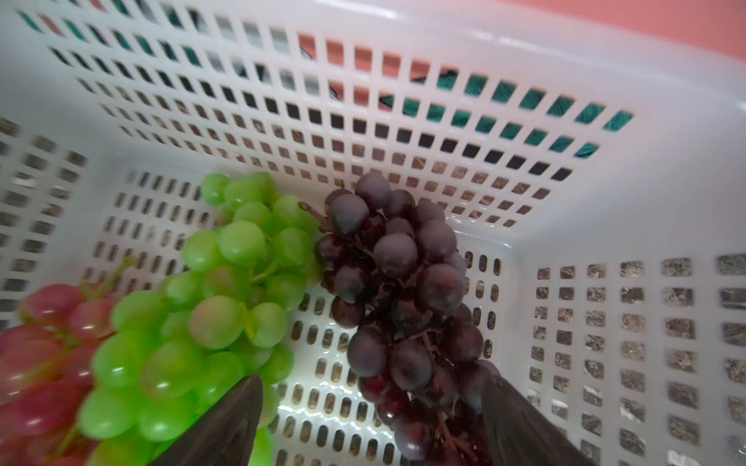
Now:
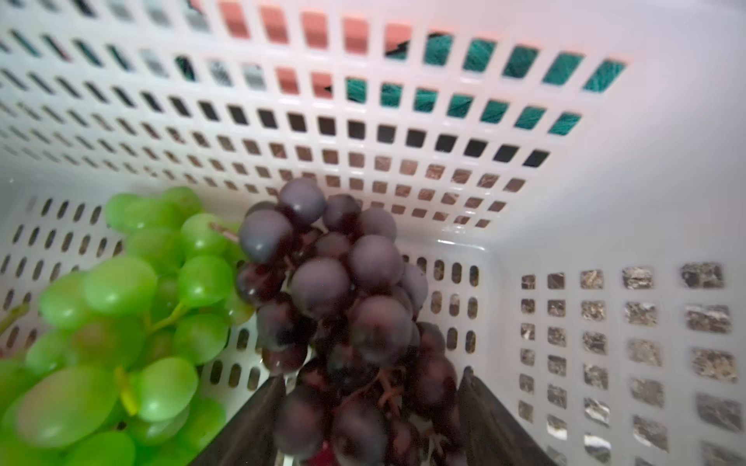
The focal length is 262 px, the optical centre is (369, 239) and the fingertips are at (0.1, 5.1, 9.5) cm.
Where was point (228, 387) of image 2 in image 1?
[291, 339]
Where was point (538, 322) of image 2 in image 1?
[550, 305]
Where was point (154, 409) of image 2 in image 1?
[263, 337]
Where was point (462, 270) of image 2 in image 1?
[488, 261]
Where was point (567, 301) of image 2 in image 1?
[576, 287]
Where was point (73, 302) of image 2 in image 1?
[204, 252]
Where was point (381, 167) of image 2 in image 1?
[436, 170]
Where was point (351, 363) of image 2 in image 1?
[411, 315]
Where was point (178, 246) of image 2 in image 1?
[271, 219]
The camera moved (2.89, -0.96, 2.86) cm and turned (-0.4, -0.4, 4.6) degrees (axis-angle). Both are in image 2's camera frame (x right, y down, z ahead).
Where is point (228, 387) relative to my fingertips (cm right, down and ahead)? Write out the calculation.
Same point in image 1: (291, 339)
Lens distortion: small
Corrected for the turn = (291, 339) rotated by (0.4, 0.4, -4.6) degrees = (301, 343)
Shift in x = 301 − 228 = 73 px
Pixels from centre = 301 − 369 = -68 px
Depth = (focal length × move right − pixels from centre × move ahead) / shift = (262 × 2.89 − (-68) × 2.86) / 73 = (757.18 − (-194.48)) / 73 = 951.66 / 73 = 13.0 cm
Right of the camera ≈ -7.0 cm
Down from the camera ≈ 6.9 cm
Offset = (right, down, depth) − fingertips = (-7.0, 6.9, 13.0) − (0.1, 5.1, 9.5) = (-7.1, 1.8, 3.5) cm
Would closing now pinch that exact spot? no
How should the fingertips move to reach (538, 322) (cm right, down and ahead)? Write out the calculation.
Same point in image 1: (550, 305)
Lens distortion: small
Corrected for the turn = (550, 305) rotated by (0.4, 0.4, -4.6) degrees = (557, 289)
Shift in y = 289 − 322 = -33 px
Pixels from centre = 289 − 239 = 50 px
Depth = (focal length × move down − pixels from centre × move ahead) / shift = (262 × (-0.96) − 50 × 2.86) / (-33) = (-251.52 − 143) / (-33) = -394.52 / (-33) = 12.0 cm
Right of the camera ≈ 7.8 cm
Down from the camera ≈ 3.6 cm
Offset = (right, down, depth) − fingertips = (7.8, 3.6, 12.0) − (0.1, 5.1, 9.5) = (7.7, -1.5, 2.5) cm
Would closing now pinch that exact spot? no
